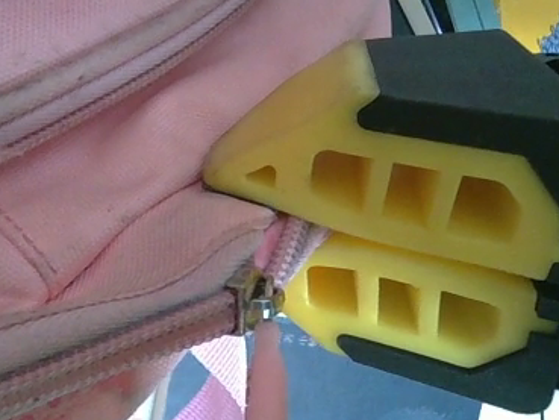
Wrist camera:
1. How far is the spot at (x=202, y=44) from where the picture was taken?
12.2 cm
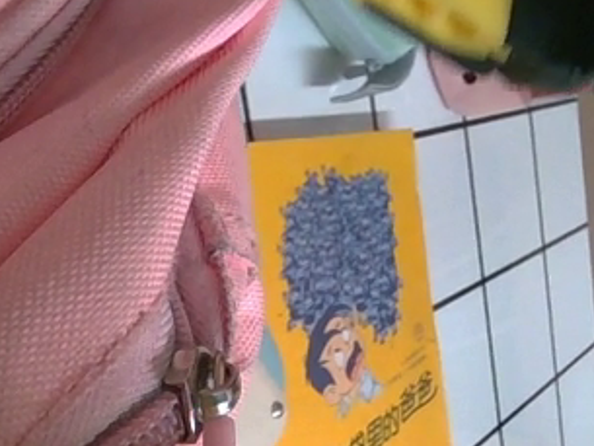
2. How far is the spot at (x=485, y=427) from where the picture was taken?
50.8 cm
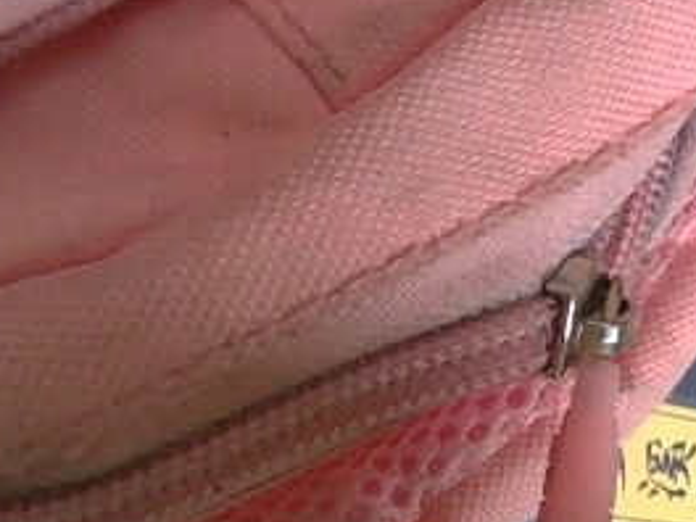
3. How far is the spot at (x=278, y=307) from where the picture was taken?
9.8 cm
